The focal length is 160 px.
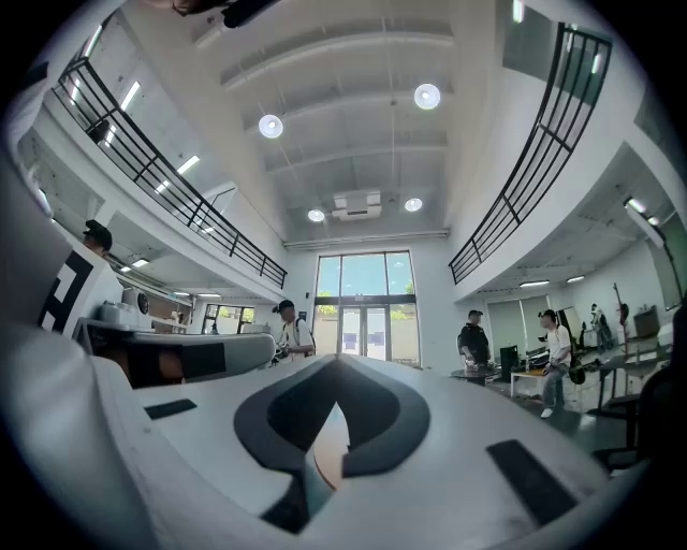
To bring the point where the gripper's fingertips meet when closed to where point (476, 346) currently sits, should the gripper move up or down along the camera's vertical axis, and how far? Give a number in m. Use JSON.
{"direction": "down", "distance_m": 1.141}

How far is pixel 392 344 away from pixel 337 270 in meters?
3.142

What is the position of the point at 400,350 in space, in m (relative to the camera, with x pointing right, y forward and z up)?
(1.868, 4.385, -2.328)

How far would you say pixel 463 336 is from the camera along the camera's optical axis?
7.297 feet

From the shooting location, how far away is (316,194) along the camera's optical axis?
202.75 inches

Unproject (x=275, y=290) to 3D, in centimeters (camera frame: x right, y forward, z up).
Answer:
(-202.1, 498.7, -57.1)

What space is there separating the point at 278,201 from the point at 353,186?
104.61 inches

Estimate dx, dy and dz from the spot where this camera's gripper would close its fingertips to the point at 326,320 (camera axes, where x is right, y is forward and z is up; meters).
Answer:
(-0.379, 5.198, -1.556)

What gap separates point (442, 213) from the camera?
4.735m

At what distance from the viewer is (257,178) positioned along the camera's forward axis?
169.96 inches

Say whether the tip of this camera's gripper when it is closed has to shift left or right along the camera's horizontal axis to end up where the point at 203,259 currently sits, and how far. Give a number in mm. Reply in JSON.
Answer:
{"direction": "left", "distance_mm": 2652}

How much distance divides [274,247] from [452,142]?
6409 millimetres

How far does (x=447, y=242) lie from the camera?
5022 millimetres

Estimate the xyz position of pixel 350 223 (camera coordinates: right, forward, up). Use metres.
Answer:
(0.462, 6.013, 1.864)

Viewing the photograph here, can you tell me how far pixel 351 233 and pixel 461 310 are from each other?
14.620 ft

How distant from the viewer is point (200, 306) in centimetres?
636.8

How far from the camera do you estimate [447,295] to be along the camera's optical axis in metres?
4.412

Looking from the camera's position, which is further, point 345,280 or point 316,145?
point 345,280

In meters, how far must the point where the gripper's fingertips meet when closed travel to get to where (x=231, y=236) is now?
4.557

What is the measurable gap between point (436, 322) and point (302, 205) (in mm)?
5882

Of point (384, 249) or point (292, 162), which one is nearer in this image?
point (292, 162)

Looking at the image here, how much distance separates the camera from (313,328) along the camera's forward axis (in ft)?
17.314

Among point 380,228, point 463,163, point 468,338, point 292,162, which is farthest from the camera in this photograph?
point 380,228

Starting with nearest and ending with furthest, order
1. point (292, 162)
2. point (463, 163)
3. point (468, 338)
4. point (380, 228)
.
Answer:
point (468, 338), point (463, 163), point (292, 162), point (380, 228)

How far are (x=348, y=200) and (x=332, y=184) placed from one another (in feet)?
3.194

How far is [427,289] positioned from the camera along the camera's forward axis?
467.8 cm

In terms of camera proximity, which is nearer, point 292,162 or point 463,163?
point 463,163
